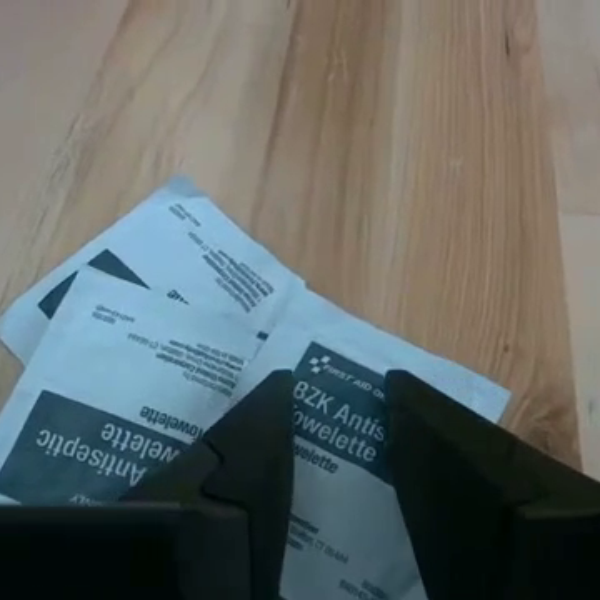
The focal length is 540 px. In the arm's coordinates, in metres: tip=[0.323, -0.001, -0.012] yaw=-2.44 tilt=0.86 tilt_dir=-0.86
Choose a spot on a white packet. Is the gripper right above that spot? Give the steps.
White packet: at (120, 394)
Going straight down, the gripper lands at: (342, 405)
Error right in the picture ≈ -0.046 m
Error up in the picture ≈ 0.001 m
Picture right, in the arm's axes = (cos(yaw), sin(yaw)) = (cos(-2.44), sin(-2.44)) = (-0.764, -0.645)
Picture up, in the arm's axes = (-sin(yaw), cos(yaw)) = (0.645, -0.764)
Move = error right * picture right + error up * picture up = -0.046 * (-0.764, -0.645) + 0.001 * (0.645, -0.764) = (0.036, 0.029) m
New position = tip + move = (0.323, -0.001) + (0.036, 0.029) = (0.359, 0.028) m
Length of the move = sqrt(0.036^2 + 0.029^2) = 0.046 m
Lined up (within 0.02 m)? 0.046 >= 0.02, so no
